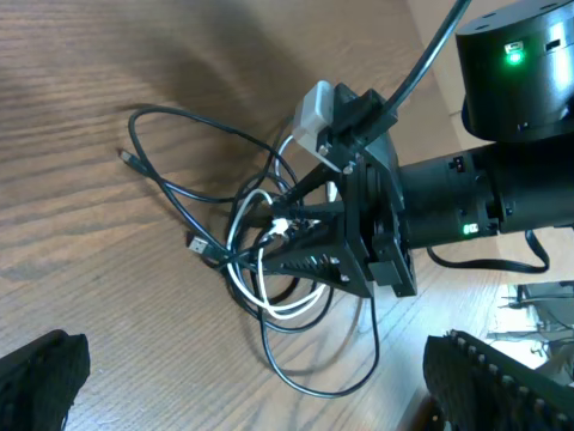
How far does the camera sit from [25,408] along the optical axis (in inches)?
2.64

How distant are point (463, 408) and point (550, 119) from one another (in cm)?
17.8

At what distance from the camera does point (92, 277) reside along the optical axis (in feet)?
0.833

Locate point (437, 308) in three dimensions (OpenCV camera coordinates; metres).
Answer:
(0.233, 0.145, 0.624)

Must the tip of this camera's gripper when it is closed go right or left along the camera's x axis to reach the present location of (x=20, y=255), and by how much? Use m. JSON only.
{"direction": "left", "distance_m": 0.155}

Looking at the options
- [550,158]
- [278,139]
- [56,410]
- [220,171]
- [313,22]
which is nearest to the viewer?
[56,410]

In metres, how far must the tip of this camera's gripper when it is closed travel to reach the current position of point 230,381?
0.249

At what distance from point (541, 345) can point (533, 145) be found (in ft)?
9.221

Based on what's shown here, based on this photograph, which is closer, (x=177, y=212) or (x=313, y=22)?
(x=177, y=212)

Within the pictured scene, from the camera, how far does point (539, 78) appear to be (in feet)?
0.644

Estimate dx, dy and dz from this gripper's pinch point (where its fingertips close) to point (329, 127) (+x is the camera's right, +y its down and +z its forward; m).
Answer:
(0.030, -0.082, 0.119)

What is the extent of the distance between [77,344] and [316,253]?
0.182 metres

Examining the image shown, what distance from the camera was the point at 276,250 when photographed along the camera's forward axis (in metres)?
0.282

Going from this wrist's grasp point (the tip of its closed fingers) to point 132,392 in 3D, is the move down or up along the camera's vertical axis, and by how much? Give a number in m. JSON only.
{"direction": "down", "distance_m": 0.087}

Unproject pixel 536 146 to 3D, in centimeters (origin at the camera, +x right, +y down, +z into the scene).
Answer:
(13.9, -3.9, 22.7)

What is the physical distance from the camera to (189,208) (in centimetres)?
32.3

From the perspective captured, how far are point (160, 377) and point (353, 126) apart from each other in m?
0.218

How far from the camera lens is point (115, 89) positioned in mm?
294

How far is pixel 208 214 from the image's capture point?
336 mm

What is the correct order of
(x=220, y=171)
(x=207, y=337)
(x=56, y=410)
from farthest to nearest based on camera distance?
1. (x=220, y=171)
2. (x=207, y=337)
3. (x=56, y=410)

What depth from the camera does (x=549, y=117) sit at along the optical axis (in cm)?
20.4

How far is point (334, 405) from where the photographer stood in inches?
15.92

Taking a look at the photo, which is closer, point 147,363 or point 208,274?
point 147,363

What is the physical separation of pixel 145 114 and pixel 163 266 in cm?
12.4

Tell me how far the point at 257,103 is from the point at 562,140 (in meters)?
0.275

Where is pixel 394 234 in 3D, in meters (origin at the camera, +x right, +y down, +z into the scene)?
(0.060, 0.010, 0.225)

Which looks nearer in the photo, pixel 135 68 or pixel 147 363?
pixel 147 363
